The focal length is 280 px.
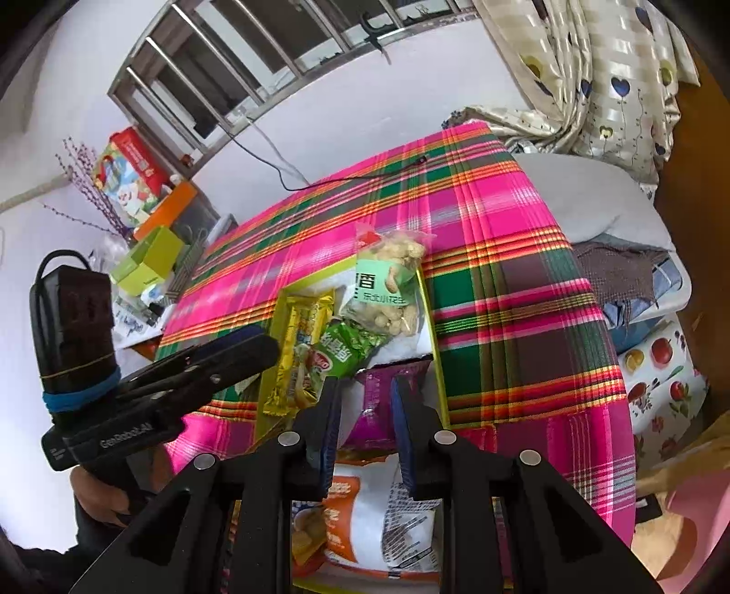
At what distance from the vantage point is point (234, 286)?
0.46 m

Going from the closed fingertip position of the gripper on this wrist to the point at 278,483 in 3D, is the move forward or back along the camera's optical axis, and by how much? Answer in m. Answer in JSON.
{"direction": "back", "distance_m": 0.069}

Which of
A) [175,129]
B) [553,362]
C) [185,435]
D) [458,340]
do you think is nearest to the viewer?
[553,362]

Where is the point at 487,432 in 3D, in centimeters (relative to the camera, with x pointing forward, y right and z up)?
(15.5, 7.9, -7.8)

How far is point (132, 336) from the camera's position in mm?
824

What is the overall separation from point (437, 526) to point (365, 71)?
30.52 inches

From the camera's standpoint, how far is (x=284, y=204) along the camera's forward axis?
57.1 cm

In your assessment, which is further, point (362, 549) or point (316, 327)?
point (316, 327)

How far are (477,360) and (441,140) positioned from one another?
0.40m

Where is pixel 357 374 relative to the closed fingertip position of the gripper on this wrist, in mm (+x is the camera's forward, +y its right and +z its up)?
(72, -6, -10)

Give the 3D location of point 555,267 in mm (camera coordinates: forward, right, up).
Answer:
(191, 157, 35)

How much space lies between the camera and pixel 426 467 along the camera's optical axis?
0.231 ft

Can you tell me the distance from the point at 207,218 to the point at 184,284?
31.1cm

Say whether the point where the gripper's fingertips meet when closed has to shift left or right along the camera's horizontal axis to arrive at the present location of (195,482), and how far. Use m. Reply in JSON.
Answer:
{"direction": "left", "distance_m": 0.047}

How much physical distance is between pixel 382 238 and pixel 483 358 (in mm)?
121

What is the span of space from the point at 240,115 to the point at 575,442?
0.97m

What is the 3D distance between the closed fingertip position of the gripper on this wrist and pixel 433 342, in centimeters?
6.6

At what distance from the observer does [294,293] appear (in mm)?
299

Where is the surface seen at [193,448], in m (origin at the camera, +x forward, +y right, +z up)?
(0.286, -0.225, -0.181)

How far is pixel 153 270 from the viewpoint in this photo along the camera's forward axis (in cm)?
60.7

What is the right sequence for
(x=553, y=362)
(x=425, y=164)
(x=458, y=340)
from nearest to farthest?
(x=553, y=362) → (x=458, y=340) → (x=425, y=164)

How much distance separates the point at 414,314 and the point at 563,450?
14.9 centimetres

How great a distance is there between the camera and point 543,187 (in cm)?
45.2

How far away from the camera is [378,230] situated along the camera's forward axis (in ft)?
1.10

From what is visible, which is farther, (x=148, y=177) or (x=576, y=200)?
(x=148, y=177)

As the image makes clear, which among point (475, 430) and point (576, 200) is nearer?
point (475, 430)

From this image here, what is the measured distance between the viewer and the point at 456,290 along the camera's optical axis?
0.23 metres
